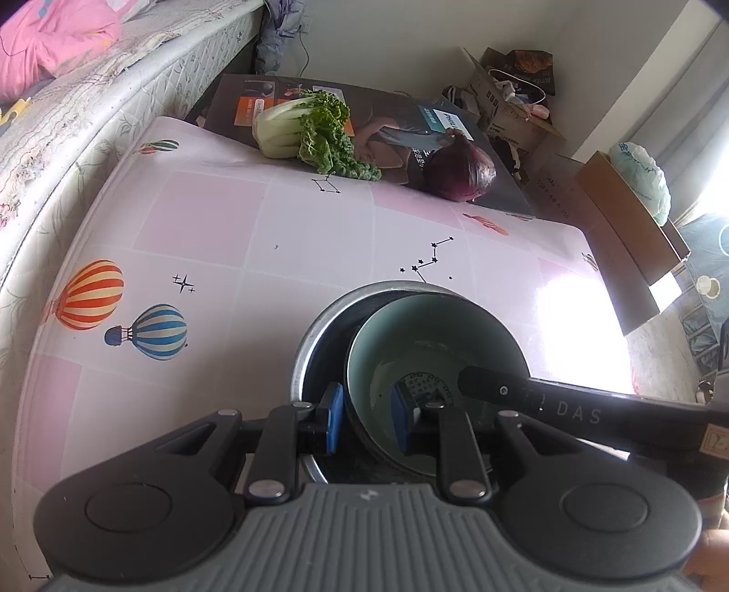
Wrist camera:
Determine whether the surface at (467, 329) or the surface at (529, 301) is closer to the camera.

the surface at (467, 329)

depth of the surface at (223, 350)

21.5cm

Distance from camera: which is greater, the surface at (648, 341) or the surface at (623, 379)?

the surface at (648, 341)

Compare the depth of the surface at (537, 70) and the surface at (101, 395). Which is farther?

the surface at (537, 70)

